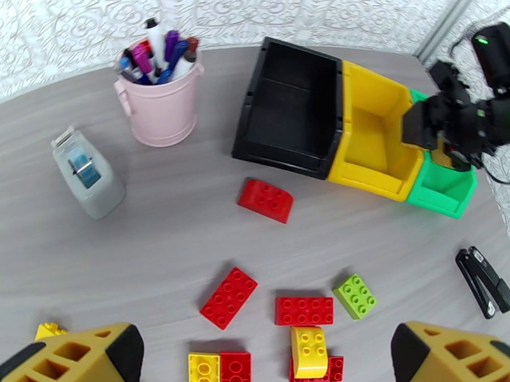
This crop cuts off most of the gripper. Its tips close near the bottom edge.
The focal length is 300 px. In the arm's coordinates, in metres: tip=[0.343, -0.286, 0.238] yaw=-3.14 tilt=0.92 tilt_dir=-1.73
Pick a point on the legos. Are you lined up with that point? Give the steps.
Legos: pixel (304, 310)
Where the gripper would land if lowered vertically: (212, 336)
Gap right in the image ≈ 0.097 m
Gap up in the image ≈ 0.030 m
Image right, in the arm's axes = (cos(yaw), sin(yaw)) = (cos(-3.14), sin(-3.14)) = (-1.000, -0.002)
Image up, in the arm's axes = (-sin(yaw), cos(yaw)) = (0.002, -1.000)
Move = gap right * image right + gap up * image up = 0.097 * (-1.000, -0.002) + 0.030 * (0.002, -1.000) = (-0.097, -0.030) m
New position = tip + move = (0.343, -0.286) + (-0.097, -0.030) = (0.246, -0.316) m
Distance to move = sqrt((-0.097)^2 + (-0.030)^2) = 0.102 m
Lined up (within 0.02 m)? 0.102 >= 0.02, so no
